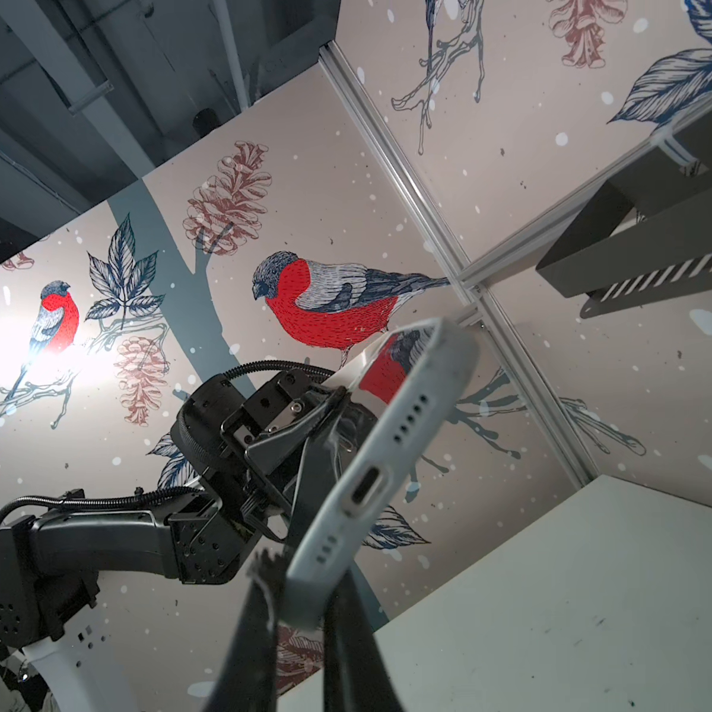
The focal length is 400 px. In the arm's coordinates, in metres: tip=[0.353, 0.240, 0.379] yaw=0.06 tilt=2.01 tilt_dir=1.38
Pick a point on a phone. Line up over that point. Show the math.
Phone: at (413, 379)
Spot straight below the gripper: below the picture
Gap right in the picture ≈ 0.042 m
Gap up in the picture ≈ -0.015 m (measured in the arm's xy plane; from this camera angle, the point appears above the landing spot)
Picture right, in the arm's axes = (cos(yaw), sin(yaw)) = (cos(0.06), sin(0.06)) = (0.998, 0.060)
Picture up, in the arm's axes = (-sin(yaw), cos(yaw)) = (-0.060, 0.998)
Move = gap right × picture right + gap up × picture up = 0.042 × (0.998, 0.060) + (-0.015) × (-0.060, 0.998) = (0.043, -0.012) m
Goal = tip + move = (0.353, 0.240) + (0.043, -0.012) = (0.396, 0.228) m
Length of the move = √(0.043² + (-0.012)²) = 0.045 m
Lined up to begin with (within 0.02 m)? 0.045 ≥ 0.02, so no
